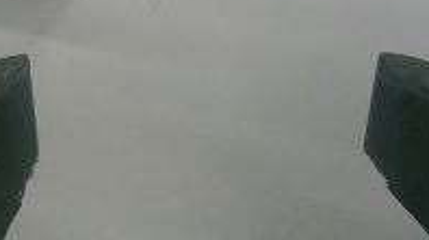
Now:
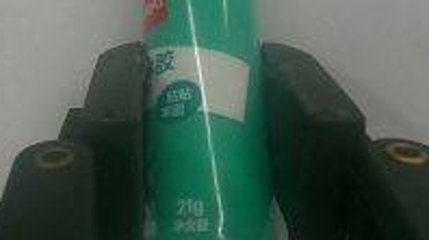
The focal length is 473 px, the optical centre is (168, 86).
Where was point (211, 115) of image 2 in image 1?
out of view
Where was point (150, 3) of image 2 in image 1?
out of view
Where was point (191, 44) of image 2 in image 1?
out of view
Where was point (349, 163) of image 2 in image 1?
on the gripper
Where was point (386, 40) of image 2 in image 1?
out of view
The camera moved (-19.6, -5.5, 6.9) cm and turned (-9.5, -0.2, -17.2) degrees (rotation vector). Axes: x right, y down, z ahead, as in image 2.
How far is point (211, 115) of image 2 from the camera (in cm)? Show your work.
In image 1: out of view, so can't triangulate
Depth by eye ≈ 8.4 cm
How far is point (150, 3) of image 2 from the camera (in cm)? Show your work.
In image 1: out of view, so can't triangulate
Depth by eye ≈ 9.7 cm
